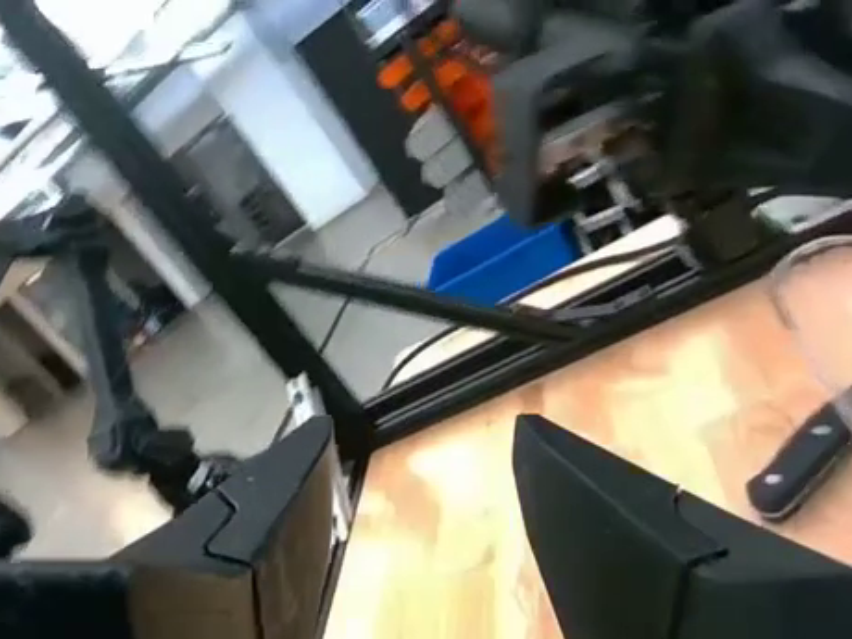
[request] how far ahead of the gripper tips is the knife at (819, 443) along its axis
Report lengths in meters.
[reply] 0.159
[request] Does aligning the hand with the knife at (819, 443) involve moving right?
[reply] yes
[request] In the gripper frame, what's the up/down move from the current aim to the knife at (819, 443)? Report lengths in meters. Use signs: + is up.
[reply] -0.099
